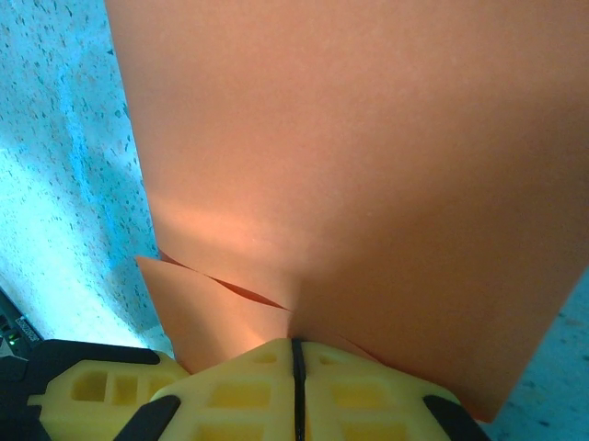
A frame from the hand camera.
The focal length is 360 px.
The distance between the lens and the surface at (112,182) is 12.7 centimetres.
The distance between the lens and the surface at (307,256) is 7.7 centimetres.
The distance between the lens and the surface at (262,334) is 9.9 centimetres.
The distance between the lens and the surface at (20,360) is 11.0 centimetres.
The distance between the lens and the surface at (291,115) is 6.7 centimetres.
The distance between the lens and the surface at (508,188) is 4.9 centimetres.
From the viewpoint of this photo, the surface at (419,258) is 6.2 centimetres away.
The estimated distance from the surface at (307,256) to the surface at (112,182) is 8.7 centimetres.
